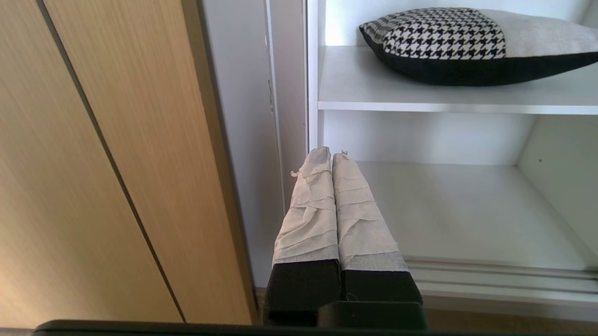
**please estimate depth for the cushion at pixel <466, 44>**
about 57.3 cm

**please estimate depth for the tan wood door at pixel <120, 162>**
about 42.8 cm

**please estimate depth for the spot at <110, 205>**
about 47.7 cm

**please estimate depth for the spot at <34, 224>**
about 52.1 cm

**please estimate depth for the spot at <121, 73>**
about 35.7 cm

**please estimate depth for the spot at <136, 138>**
about 40.4 cm

